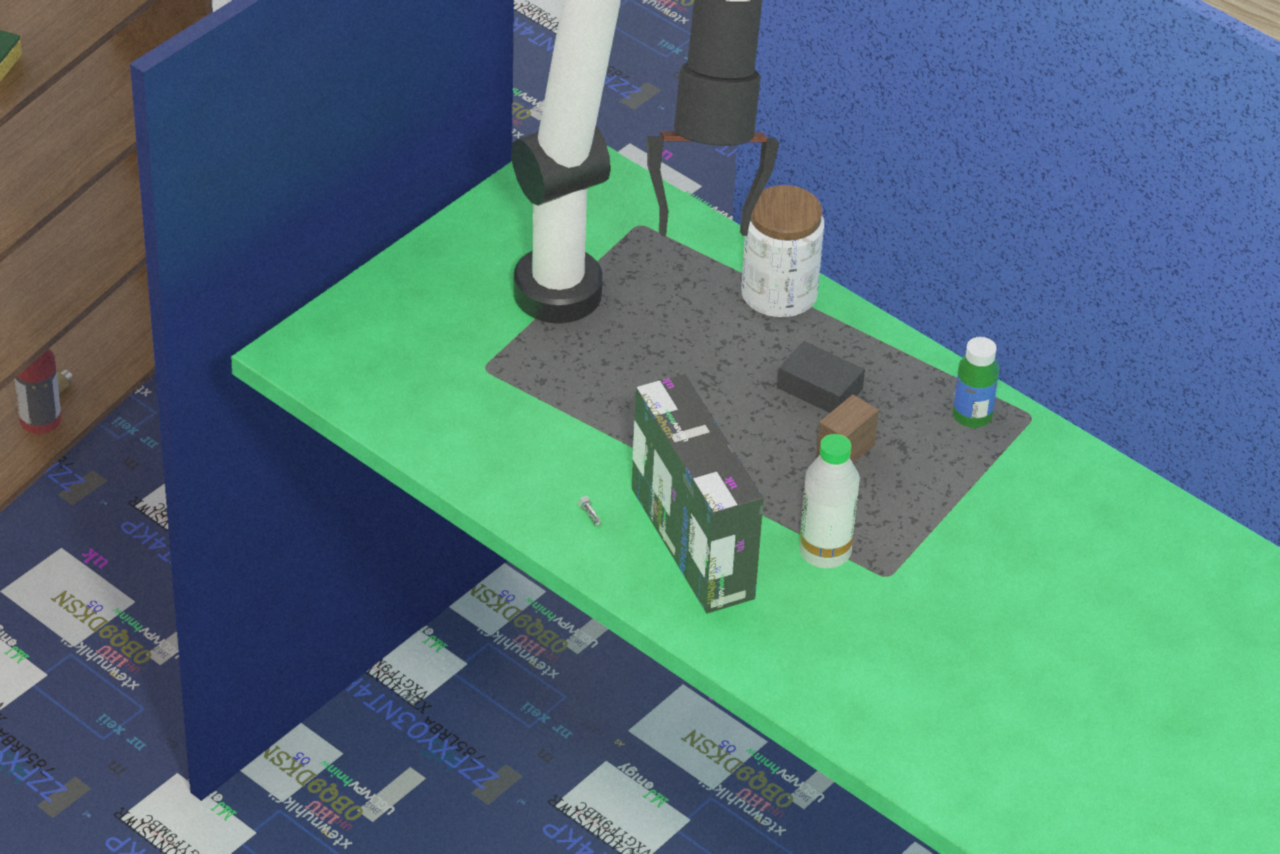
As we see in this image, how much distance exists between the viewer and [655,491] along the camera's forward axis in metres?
3.685

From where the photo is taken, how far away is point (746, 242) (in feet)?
12.826

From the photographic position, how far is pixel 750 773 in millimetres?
4551

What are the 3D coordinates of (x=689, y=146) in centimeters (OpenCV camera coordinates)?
(7.3, -41.6, 540.7)

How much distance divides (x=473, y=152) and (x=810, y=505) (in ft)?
2.635

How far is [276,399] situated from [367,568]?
0.689m

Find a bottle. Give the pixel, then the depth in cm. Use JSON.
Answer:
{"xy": [976, 384], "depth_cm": 379.5}

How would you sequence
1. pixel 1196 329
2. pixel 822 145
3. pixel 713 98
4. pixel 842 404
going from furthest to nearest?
pixel 822 145 → pixel 1196 329 → pixel 842 404 → pixel 713 98

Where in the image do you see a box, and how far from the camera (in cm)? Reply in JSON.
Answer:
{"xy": [819, 377], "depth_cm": 384.1}

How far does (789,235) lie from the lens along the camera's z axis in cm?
386.4

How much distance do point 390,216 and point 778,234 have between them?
1.730 feet

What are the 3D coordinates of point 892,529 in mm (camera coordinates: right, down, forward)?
(259, 105, 3729)

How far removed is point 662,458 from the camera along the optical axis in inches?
143.16

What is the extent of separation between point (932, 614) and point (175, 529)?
0.969 metres

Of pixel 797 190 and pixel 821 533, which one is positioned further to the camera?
pixel 797 190

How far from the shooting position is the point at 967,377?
3795 millimetres

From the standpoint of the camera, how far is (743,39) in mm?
3471

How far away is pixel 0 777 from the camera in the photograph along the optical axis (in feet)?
14.781

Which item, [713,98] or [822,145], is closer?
[713,98]
